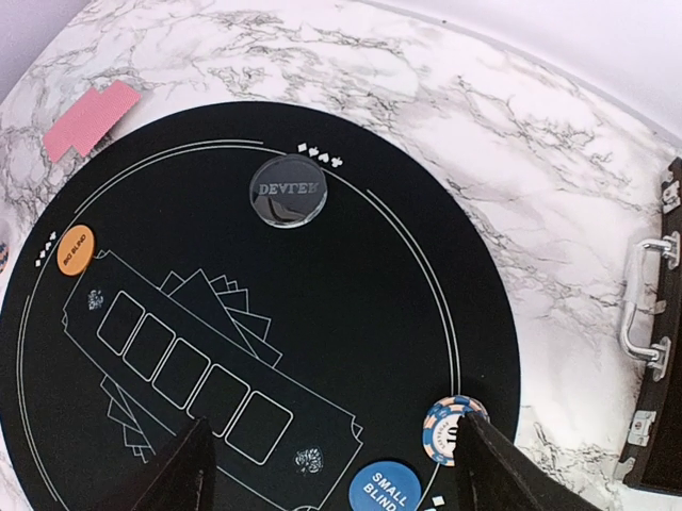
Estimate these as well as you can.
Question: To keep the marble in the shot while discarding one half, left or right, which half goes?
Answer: left

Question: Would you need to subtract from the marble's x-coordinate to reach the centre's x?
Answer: yes

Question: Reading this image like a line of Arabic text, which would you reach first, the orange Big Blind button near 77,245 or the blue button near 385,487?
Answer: the blue button

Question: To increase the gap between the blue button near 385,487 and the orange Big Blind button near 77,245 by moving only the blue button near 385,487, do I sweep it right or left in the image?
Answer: right

